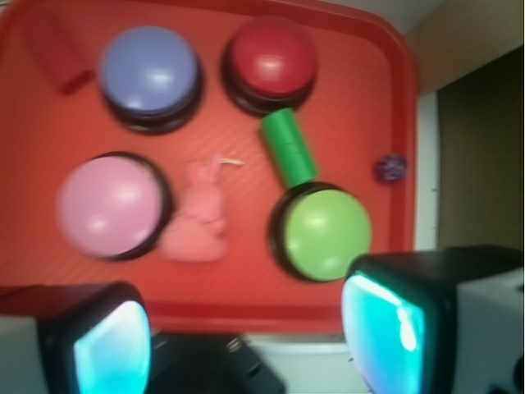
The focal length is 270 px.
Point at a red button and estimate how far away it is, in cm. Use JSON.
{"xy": [272, 53], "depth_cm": 20.4}
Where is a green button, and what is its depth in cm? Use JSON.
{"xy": [329, 227], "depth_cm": 20.7}
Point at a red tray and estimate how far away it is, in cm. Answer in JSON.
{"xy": [356, 118], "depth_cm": 25.3}
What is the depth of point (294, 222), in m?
0.205
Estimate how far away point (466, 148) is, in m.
0.235
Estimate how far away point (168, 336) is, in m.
0.210
